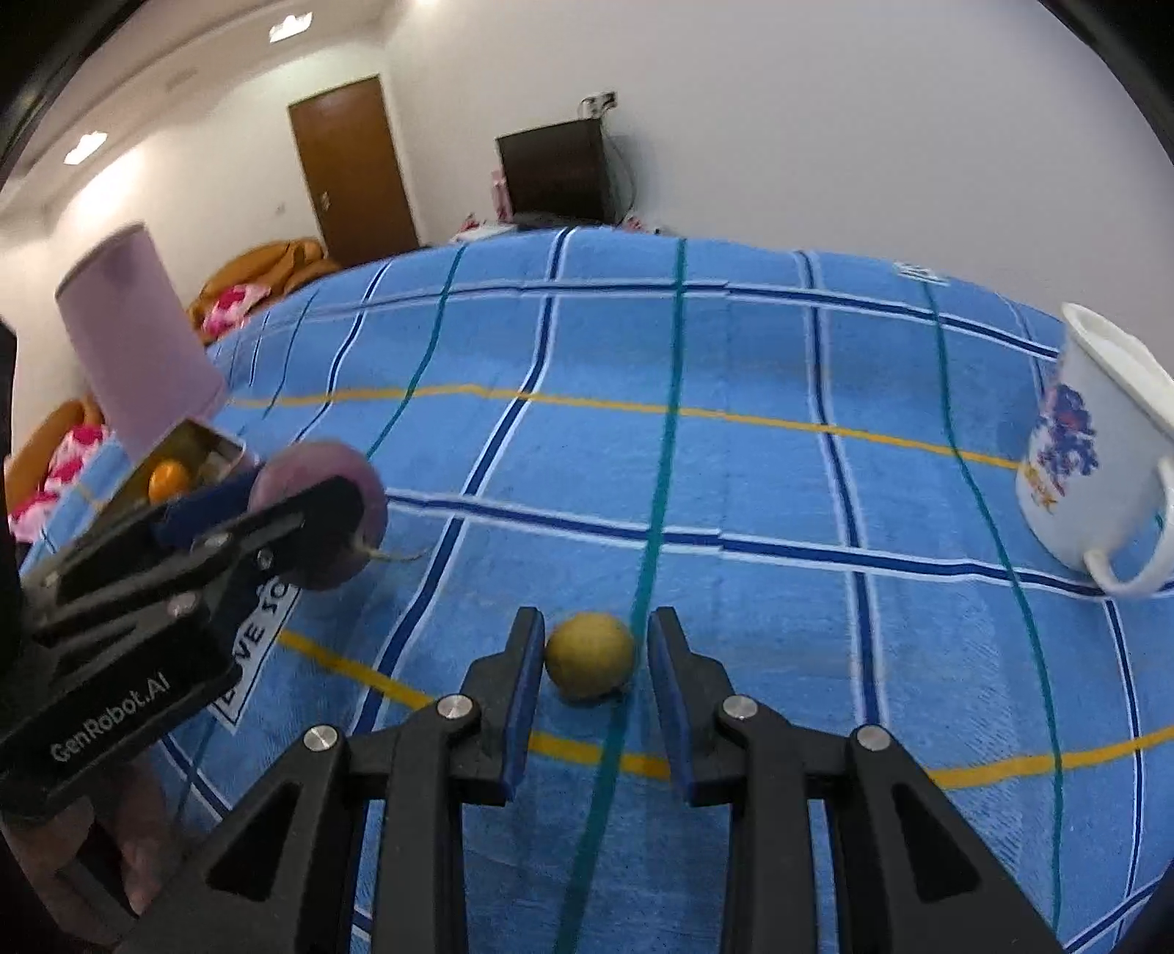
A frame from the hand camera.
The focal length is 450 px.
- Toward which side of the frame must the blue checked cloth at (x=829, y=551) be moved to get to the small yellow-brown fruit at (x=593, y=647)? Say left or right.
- Left
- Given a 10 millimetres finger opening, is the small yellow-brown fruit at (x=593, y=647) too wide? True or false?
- True
